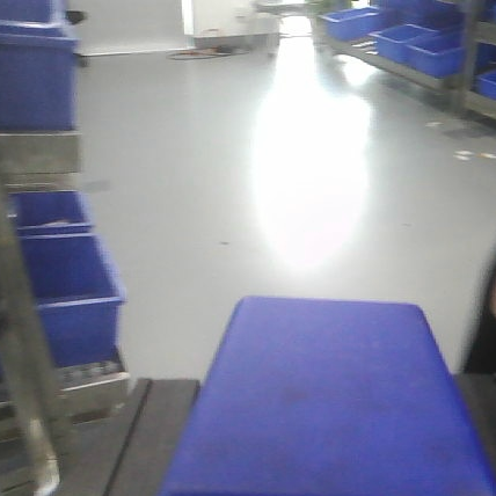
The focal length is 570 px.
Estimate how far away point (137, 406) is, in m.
0.099
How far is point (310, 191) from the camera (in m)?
2.615
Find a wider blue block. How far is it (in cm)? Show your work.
Pixel: (329, 440)
Edge pixels: (186, 427), (472, 427)
Size in pixels = 472 − 186 = 286 px
Actual size ≈ 4.1 cm
Distance from the camera = focal length × actual size / size in pixels = 570 × 4.1 / 286 = 8.2 cm
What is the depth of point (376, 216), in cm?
230.1
